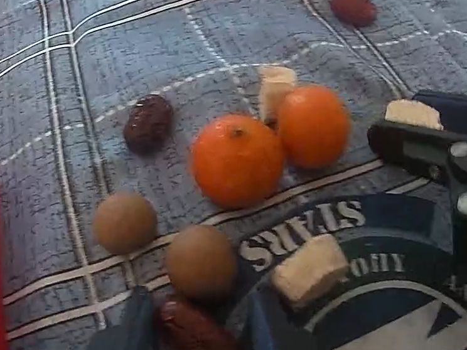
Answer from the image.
**Question:** Rotate the picture 270 degrees clockwise. Does the orange fruit seen at x=235, y=159 end up above or below the red fruit seen at x=354, y=9?
**Answer:** Below

**Question:** Which fits the blank to make this false, closer to or farther from: 'the orange fruit seen at x=235, y=159 is ___ the camera than the red fruit seen at x=354, y=9'?
**Answer:** Farther from

**Question:** Were the red fruit seen at x=354, y=9 and the orange fruit seen at x=235, y=159 swapped, would the camera then see the red fruit seen at x=354, y=9 to the left or right of the orange fruit seen at x=235, y=159?
**Answer:** Left

**Question:** With two side-by-side cameras at this spot, which would have the bigger pixel offset between views: the orange fruit seen at x=235, y=159 or the red fruit seen at x=354, y=9?
**Answer:** The orange fruit

